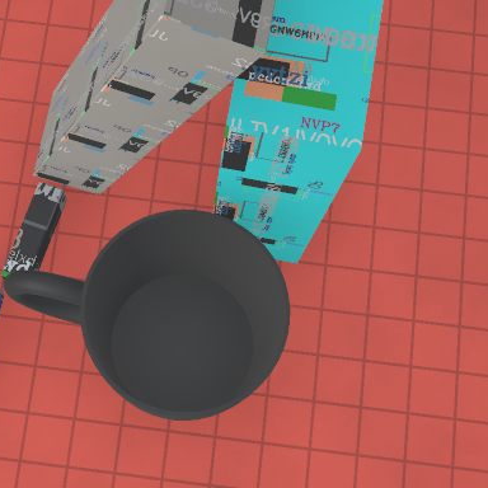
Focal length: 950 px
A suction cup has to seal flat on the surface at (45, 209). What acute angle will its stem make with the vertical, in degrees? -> 1 deg
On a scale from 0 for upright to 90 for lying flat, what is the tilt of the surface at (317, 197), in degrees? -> 0 deg
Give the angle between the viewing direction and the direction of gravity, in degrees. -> 15 deg
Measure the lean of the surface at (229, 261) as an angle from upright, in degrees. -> 4 deg
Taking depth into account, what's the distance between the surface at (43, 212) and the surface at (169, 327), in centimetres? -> 8.2 centimeters
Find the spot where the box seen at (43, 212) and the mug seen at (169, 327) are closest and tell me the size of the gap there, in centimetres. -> 1.4 centimeters
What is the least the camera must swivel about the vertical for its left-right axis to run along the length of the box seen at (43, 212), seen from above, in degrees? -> 72 deg
